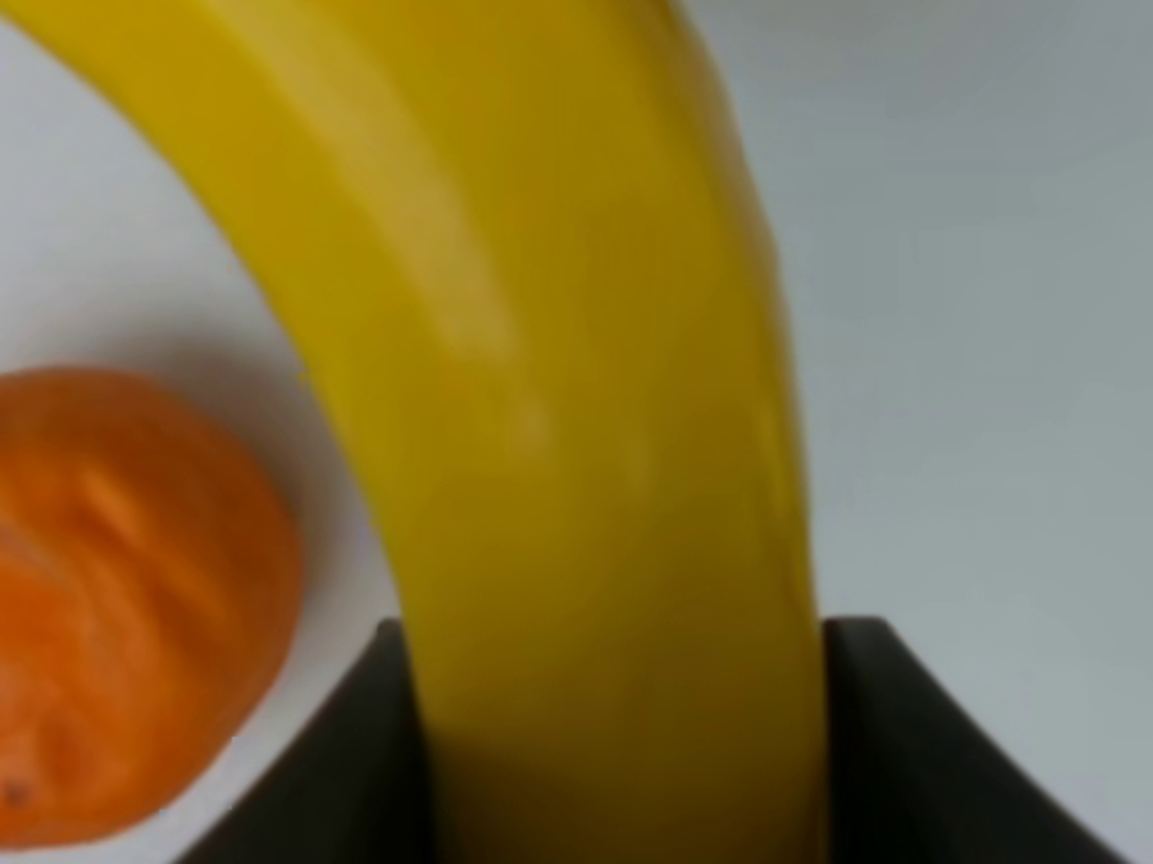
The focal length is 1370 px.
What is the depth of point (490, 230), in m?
0.08
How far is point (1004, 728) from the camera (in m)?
0.25
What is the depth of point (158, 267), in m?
0.24
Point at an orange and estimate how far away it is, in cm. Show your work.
Location: (51, 601)
Edges: (86, 369), (86, 840)
Apparent size = 840 - 369 = 471 px
Real size ≈ 7.1 cm
Depth = focal length × real size / apparent size = 1370 × 7.1 / 471 = 20.7 cm
